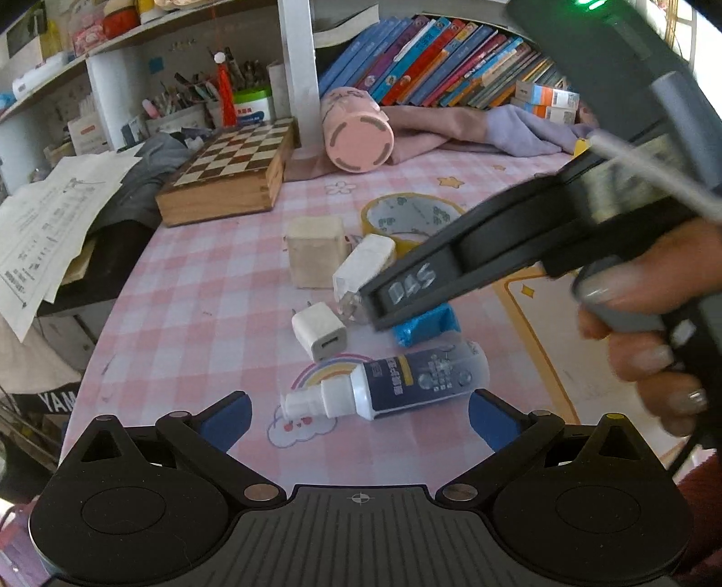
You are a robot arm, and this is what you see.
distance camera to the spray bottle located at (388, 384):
18 centimetres
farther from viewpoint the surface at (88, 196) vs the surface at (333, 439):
the surface at (88, 196)
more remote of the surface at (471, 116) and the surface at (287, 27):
the surface at (471, 116)
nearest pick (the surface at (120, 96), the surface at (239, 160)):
the surface at (239, 160)
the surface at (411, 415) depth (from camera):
19 centimetres
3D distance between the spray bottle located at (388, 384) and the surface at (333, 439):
5 centimetres
